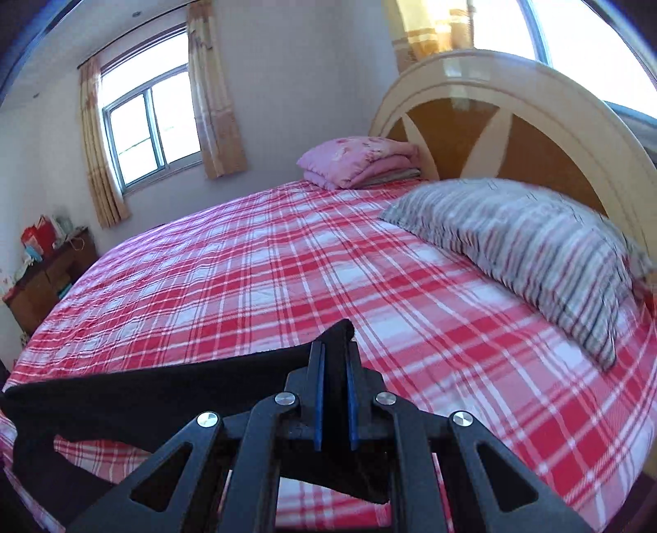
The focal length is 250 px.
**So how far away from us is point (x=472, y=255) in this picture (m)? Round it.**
The camera is 0.41 m from point (x=472, y=255).

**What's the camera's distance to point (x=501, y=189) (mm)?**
Close to 415 mm.

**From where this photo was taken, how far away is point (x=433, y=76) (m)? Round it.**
Approximately 0.65 m.

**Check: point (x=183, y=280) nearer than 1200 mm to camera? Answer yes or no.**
yes

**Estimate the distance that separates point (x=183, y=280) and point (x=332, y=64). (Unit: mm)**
2209 mm or so.

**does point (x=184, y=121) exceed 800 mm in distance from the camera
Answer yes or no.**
yes

